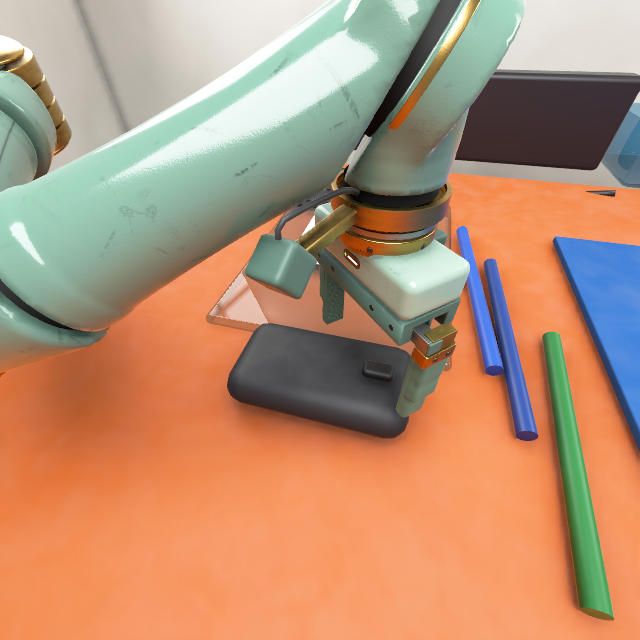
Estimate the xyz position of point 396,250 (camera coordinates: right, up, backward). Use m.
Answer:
(0.044, 0.040, -0.189)

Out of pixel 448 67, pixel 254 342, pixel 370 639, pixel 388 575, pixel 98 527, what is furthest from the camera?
pixel 254 342

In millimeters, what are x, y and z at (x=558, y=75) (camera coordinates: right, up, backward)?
(486, 499, -676)

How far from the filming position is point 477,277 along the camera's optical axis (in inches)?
18.03

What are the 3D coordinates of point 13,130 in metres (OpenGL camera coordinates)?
(-0.268, 0.166, -0.290)

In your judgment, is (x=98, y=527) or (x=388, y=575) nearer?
(x=388, y=575)

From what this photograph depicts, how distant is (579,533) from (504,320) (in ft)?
0.73

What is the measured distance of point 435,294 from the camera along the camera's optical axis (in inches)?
7.37

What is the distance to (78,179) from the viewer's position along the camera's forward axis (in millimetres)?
127

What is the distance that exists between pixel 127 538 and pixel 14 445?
0.16 m

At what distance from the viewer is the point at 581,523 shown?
24.5cm

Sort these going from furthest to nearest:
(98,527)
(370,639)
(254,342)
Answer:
(254,342) → (98,527) → (370,639)

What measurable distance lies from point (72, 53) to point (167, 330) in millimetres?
1338

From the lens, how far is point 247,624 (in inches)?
8.66

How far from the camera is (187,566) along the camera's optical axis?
24.3cm

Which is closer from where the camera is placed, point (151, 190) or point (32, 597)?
point (151, 190)

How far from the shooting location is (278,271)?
6.03 inches

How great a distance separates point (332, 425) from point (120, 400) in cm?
22.2

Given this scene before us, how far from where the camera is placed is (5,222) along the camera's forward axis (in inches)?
4.89

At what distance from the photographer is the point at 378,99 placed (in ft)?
0.42

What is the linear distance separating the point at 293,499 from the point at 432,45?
0.983 feet

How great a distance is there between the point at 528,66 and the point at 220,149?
1194 millimetres

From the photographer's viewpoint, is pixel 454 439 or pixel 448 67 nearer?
pixel 448 67
